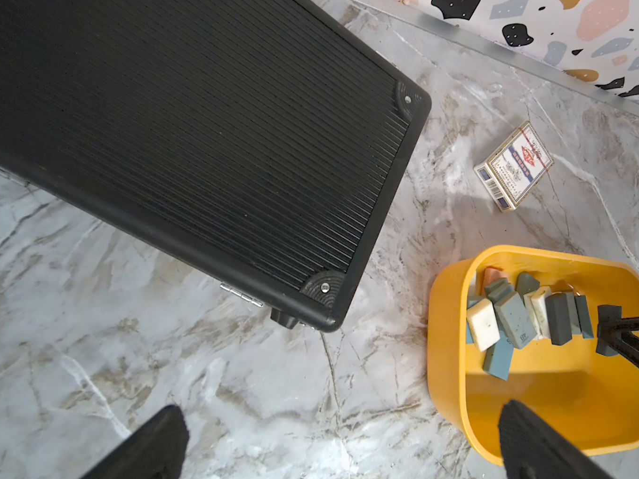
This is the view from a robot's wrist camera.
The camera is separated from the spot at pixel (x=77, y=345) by 23.2cm.
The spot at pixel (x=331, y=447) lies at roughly 26.5cm from the camera.
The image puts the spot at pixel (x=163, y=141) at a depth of 20.4cm.
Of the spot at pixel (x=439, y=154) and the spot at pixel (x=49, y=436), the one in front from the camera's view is the spot at pixel (x=49, y=436).
